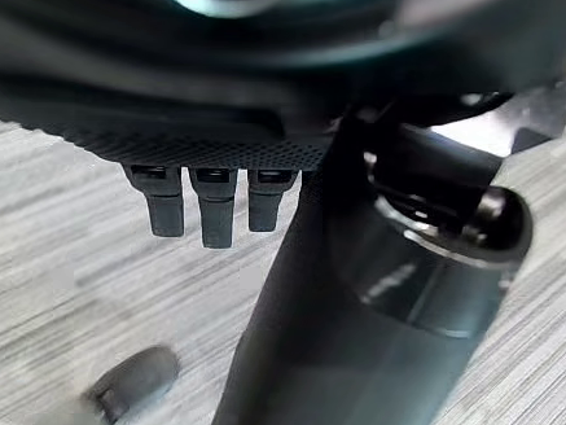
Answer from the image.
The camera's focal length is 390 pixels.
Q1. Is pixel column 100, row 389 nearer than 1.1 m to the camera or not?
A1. yes

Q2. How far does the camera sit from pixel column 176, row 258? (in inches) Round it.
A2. About 22 in from the camera.

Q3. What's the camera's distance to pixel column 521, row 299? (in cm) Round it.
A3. It's roughly 77 cm from the lens.

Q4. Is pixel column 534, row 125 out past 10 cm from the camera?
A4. no

